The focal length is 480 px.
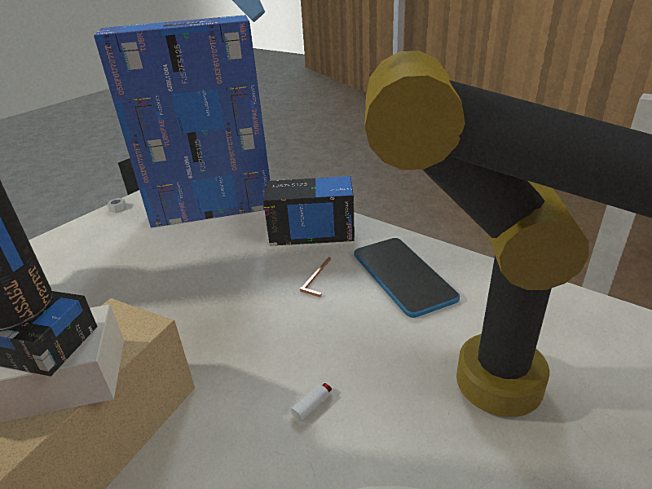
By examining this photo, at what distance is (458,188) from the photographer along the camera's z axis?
0.340m

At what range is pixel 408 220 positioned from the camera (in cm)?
244.9

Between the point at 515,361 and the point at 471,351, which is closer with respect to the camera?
the point at 515,361

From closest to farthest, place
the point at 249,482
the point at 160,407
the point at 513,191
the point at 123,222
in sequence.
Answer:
the point at 513,191, the point at 249,482, the point at 160,407, the point at 123,222

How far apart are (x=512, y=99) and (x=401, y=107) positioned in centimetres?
7.2

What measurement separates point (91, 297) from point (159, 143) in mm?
236

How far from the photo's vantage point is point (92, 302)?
0.618 m

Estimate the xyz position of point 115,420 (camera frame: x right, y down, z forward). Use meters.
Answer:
(-0.175, 0.146, 0.400)

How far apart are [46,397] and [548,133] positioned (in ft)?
1.275

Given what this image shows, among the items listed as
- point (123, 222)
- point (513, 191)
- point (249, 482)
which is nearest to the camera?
point (513, 191)

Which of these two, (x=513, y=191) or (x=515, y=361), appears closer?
(x=513, y=191)

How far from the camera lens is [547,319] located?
549 mm

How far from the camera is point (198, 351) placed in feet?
1.759

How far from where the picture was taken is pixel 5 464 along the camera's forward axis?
0.327m

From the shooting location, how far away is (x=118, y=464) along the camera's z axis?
0.415 meters

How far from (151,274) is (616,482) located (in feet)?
1.869

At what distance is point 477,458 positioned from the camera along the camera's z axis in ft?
1.355

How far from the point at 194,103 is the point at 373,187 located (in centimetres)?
215.1

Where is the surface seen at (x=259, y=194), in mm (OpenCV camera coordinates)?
(-108, -81, 780)

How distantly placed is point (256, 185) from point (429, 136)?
0.496 meters

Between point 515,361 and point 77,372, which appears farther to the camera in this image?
point 515,361

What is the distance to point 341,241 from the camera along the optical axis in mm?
705

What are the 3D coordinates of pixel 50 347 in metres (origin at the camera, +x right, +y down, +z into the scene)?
(-0.190, 0.071, 0.331)
